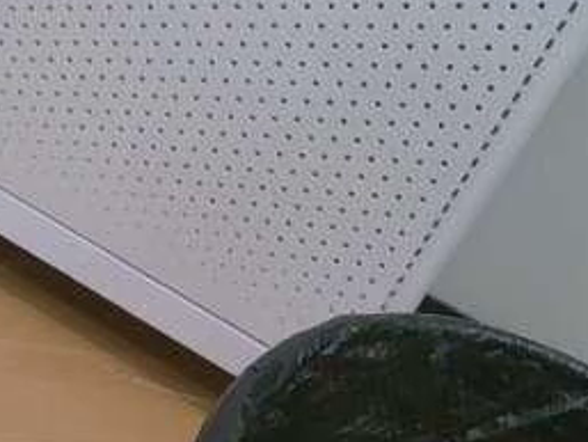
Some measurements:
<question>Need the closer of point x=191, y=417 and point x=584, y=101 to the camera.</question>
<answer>The closer one is point x=191, y=417.</answer>
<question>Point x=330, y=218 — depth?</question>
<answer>77.4 centimetres or so.</answer>
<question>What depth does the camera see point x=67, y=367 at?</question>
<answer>About 80.8 centimetres.</answer>
